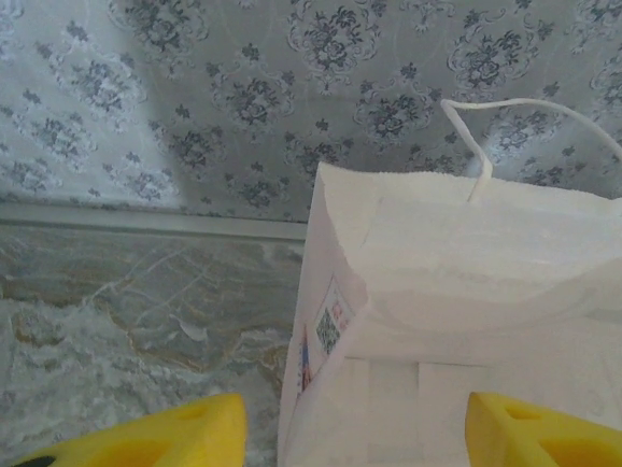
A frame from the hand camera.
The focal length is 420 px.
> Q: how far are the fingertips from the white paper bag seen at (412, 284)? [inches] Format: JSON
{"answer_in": 6}
